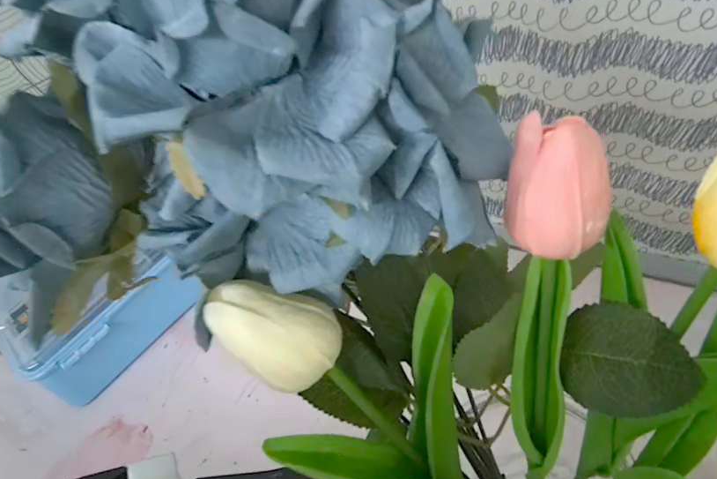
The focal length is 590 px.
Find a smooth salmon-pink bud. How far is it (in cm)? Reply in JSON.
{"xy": [559, 203], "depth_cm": 18.2}
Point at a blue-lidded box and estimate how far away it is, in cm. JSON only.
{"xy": [77, 361], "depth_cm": 55.4}
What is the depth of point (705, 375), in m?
0.193
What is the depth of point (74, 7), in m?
0.173
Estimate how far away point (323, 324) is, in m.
0.197
